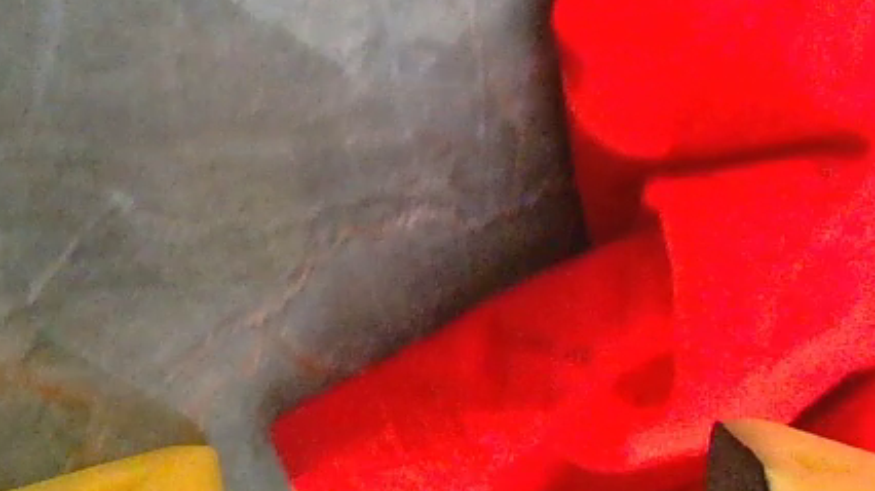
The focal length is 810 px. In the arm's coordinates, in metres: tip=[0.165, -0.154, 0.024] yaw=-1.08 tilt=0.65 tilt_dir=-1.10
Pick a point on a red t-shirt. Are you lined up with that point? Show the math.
Red t-shirt: pixel (769, 79)
Spot straight below the gripper: (438, 439)
Offset right in the image ≈ 0.059 m
Offset up in the image ≈ 0.032 m
Image right, in the arm's axes = (cos(yaw), sin(yaw)) = (cos(-1.08), sin(-1.08)) = (0.471, -0.882)
Image up, in the arm's axes = (-sin(yaw), cos(yaw)) = (0.882, 0.471)
Move = offset right · image right + offset up · image up = 0.059 · (0.471, -0.882) + 0.032 · (0.882, 0.471) = (0.056, -0.037) m
Target = tip + move = (0.165, -0.154) + (0.056, -0.037) = (0.221, -0.191) m
Length of the move = √(0.056² + (-0.037)²) = 0.067 m
Lined up (within 0.02 m)? 0.067 ≥ 0.02, so no
